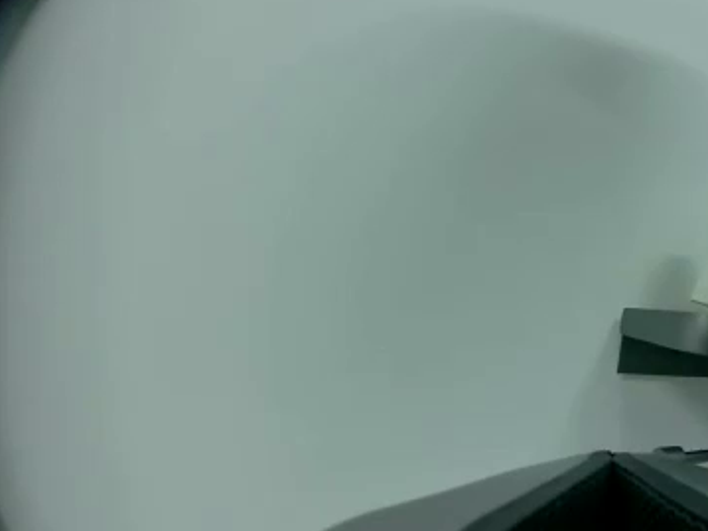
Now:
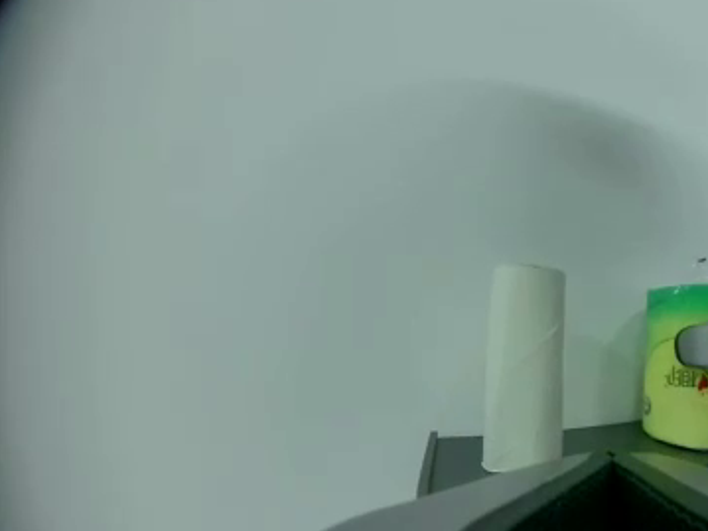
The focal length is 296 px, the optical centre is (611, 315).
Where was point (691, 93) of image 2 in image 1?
out of view
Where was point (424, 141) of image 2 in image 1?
[620, 82]
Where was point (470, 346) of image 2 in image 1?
[656, 244]
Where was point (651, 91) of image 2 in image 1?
out of view
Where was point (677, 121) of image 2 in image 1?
out of view
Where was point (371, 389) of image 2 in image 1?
[577, 265]
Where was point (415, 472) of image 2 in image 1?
[601, 342]
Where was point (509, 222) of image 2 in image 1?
[684, 156]
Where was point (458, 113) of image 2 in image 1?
[642, 66]
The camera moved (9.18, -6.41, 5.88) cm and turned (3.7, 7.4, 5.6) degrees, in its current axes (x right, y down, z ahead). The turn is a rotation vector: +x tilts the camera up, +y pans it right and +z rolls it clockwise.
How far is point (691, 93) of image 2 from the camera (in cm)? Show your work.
In image 1: out of view, so can't triangulate
Depth ≈ 30.8 cm
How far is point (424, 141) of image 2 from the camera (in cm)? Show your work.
In image 1: (620, 82)
Lens distortion: too large to triangulate
Depth ≈ 17.3 cm
